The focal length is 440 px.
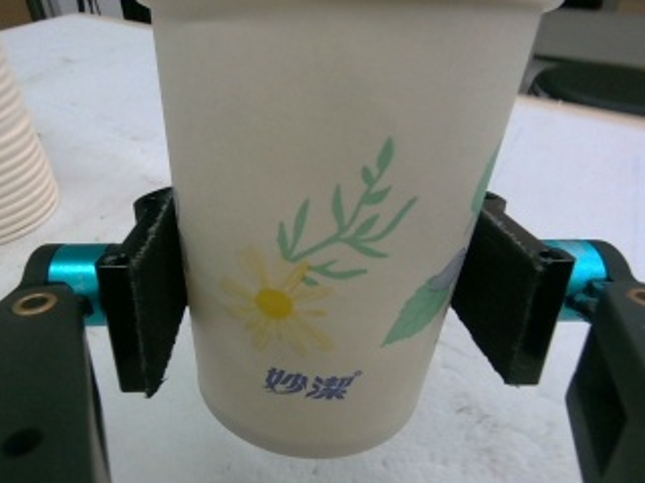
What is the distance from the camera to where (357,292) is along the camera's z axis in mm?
78

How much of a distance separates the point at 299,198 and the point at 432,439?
0.376ft

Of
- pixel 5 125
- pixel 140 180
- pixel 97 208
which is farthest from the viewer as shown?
pixel 140 180

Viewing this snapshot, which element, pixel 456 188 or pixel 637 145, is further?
pixel 637 145

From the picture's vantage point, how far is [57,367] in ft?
0.175

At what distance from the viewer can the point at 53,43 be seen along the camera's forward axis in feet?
1.546

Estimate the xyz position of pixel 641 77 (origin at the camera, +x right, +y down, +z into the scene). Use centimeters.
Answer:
(69.1, -35.8, 102.0)

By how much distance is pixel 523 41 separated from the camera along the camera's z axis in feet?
0.219

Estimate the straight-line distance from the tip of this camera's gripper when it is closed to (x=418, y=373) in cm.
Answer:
3.5

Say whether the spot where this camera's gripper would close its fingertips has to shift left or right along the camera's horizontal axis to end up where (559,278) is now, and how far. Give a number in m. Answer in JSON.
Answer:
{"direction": "right", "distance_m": 0.042}

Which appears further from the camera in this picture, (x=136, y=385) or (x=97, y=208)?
(x=97, y=208)

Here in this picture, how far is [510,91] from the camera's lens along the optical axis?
0.072m

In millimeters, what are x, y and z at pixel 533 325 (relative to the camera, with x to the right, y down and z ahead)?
(37, 15, 81)

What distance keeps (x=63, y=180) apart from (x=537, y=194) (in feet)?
0.923

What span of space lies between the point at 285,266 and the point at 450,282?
0.115 feet

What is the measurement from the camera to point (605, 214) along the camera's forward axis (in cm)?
25.1

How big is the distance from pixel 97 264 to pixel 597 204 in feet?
0.879

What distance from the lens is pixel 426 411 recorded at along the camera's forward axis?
155mm

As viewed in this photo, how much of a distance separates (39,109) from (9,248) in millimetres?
184

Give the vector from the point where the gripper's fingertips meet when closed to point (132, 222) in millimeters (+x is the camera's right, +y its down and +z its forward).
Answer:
(-100, -17, 114)

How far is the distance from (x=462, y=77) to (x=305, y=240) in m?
0.033

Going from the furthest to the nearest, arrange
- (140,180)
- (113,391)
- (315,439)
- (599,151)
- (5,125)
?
1. (599,151)
2. (140,180)
3. (5,125)
4. (113,391)
5. (315,439)

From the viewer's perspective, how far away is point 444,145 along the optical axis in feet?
0.223

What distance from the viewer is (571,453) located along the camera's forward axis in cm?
14.8

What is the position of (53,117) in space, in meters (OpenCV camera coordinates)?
(-0.209, -0.097, 0.321)

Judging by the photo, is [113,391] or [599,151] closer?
[113,391]

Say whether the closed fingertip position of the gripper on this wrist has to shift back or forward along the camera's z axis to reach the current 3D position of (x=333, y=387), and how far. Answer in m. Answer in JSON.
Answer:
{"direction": "back", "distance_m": 0.025}
